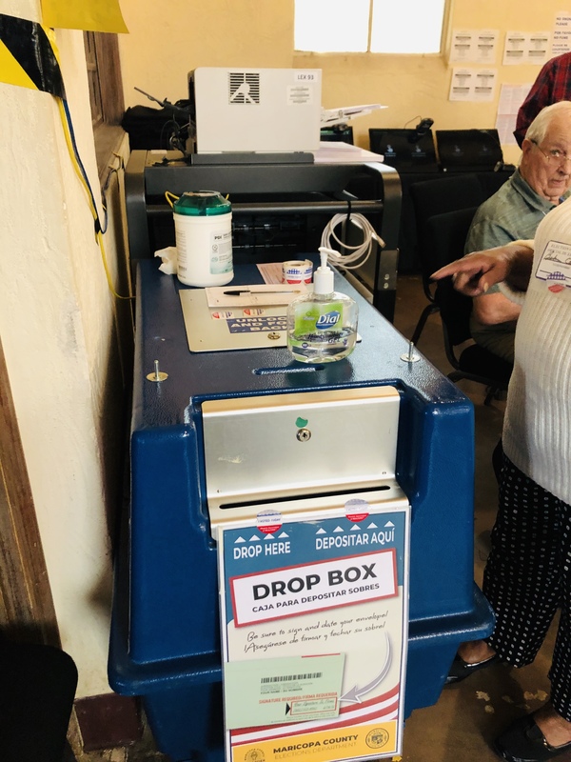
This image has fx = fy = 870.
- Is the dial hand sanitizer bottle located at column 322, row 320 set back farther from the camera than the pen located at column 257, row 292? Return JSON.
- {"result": false}
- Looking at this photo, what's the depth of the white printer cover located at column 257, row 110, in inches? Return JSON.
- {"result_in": 83.0}
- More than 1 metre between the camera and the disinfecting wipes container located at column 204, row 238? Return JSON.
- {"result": true}
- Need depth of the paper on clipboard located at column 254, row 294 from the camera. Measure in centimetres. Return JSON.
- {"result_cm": 174.0}
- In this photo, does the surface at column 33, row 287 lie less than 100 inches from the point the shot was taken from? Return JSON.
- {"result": true}
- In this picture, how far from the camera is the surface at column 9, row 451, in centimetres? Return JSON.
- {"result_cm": 147.2}
